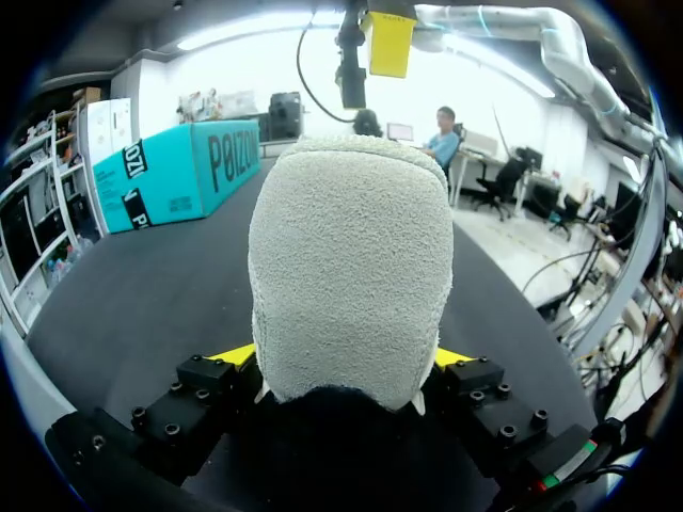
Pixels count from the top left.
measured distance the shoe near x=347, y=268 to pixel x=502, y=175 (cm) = 314
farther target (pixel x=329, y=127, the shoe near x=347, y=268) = pixel x=329, y=127
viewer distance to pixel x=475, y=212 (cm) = 261
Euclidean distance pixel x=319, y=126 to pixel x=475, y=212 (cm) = 239
